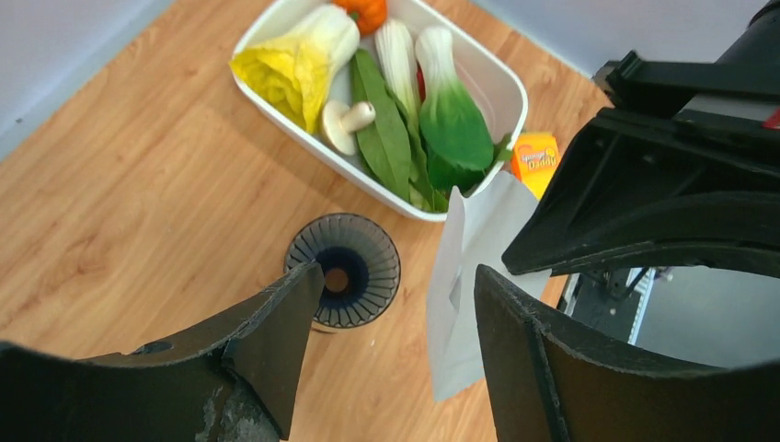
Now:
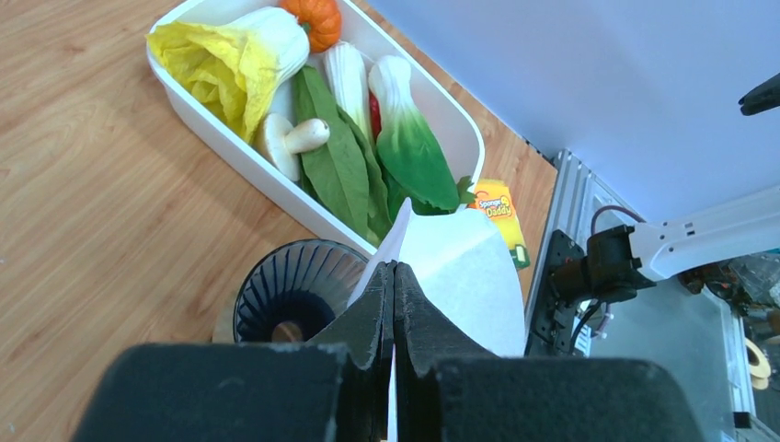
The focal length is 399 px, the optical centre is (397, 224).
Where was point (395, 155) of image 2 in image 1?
[432, 124]
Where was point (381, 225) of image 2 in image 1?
[423, 186]
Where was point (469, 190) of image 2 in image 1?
[508, 147]
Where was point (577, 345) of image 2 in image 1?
[636, 287]
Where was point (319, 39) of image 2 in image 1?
[368, 22]
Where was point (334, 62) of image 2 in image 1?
[382, 41]
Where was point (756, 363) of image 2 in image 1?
out of view
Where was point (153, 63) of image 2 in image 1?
[236, 80]
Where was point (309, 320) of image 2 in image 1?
[350, 267]
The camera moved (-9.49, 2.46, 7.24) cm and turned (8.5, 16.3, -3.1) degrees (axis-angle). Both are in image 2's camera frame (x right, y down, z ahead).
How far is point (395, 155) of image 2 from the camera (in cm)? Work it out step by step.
Match in image 1: (432, 124)
Lens distortion: small
Without the rotation = (432, 124) rotated by (-8.5, -16.3, 3.1) degrees = (322, 183)
Parallax in x = 322 − 395 = -73 px
Pixels from centre = 322 − 397 = -75 px
Depth = (focal length × move right − pixels from centre × move ahead) ÷ parallax = (399 × (-9.49) − (-75) × 7.24) ÷ (-73) = (-3786.51 − (-543)) ÷ (-73) = -3243.51 ÷ (-73) = 44.4 cm
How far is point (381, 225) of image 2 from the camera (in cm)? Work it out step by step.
Match in image 1: (423, 186)
Lens distortion: small
Without the rotation = (423, 186) rotated by (-8.5, -16.3, 3.1) degrees = (308, 244)
Parallax in x = 308 − 381 = -73 px
Pixels from centre = 308 − 397 = -89 px
Depth = (focal length × move right − pixels from centre × move ahead) ÷ parallax = (399 × (-9.49) − (-89) × 7.24) ÷ (-73) = (-3786.51 − (-644.36)) ÷ (-73) = -3142.15 ÷ (-73) = 43.0 cm
